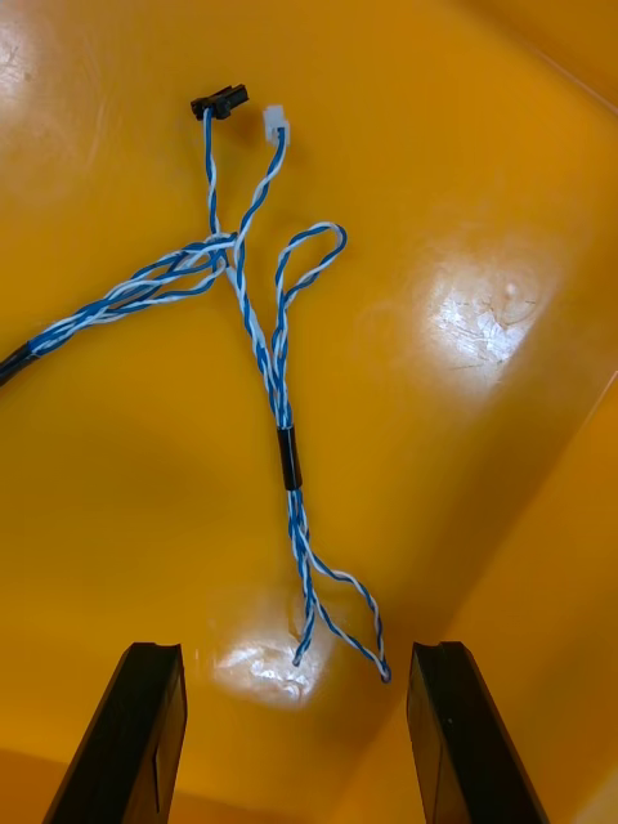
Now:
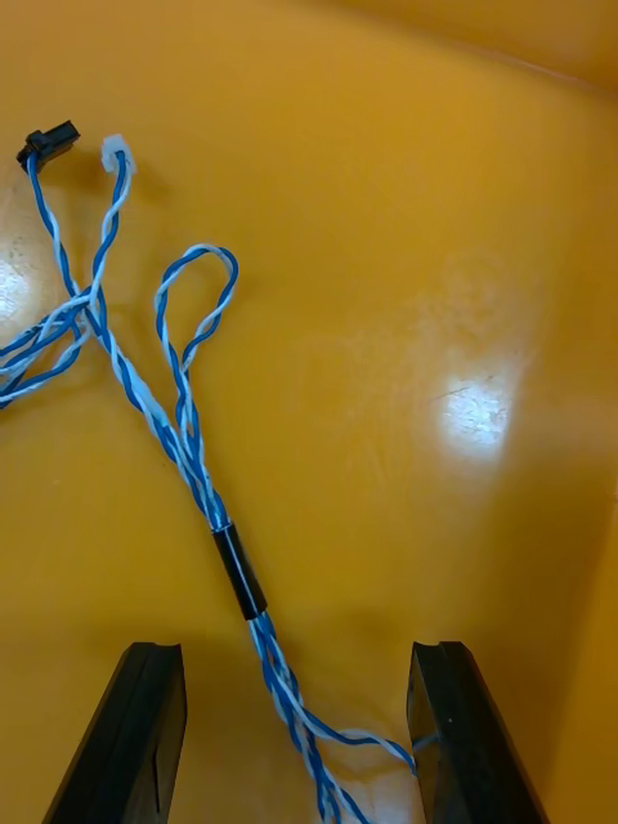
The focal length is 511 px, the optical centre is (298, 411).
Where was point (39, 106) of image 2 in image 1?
[216, 57]
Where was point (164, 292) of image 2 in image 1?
[287, 252]
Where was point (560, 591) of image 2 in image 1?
[498, 517]
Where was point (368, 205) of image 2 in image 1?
[455, 208]
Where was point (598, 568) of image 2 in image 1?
[528, 508]
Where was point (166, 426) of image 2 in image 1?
[263, 348]
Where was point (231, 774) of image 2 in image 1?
[251, 581]
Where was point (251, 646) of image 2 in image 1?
[285, 507]
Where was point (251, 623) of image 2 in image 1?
[289, 493]
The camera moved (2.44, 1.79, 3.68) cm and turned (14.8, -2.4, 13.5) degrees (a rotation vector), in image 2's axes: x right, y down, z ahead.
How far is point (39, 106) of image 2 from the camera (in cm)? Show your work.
Match in image 1: (216, 57)
Lens distortion: small
Without the rotation = (216, 57) rotated by (-14.8, 2.4, -13.5) degrees = (191, 248)
Disparity in x = 191 − 39 = 152 px
Pixels from centre = 191 − 298 = -107 px
Depth = (focal length × move right − pixels from centre × move ahead) ÷ disparity = (511 × 2.44 − (-107) × 3.68) ÷ 152 = (1246.84 − (-393.76)) ÷ 152 = 1640.6 ÷ 152 = 10.8 cm
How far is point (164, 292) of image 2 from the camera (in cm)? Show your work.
Match in image 1: (287, 252)
Lens distortion: small
Without the rotation = (287, 252) rotated by (-14.8, 2.4, -13.5) degrees = (288, 392)
Disparity in x = 288 − 164 = 124 px
Pixels from centre = 288 − 298 = -10 px
Depth = (focal length × move right − pixels from centre × move ahead) ÷ disparity = (511 × 2.44 − (-10) × 3.68) ÷ 124 = (1246.84 − (-36.8)) ÷ 124 = 1283.64 ÷ 124 = 10.4 cm
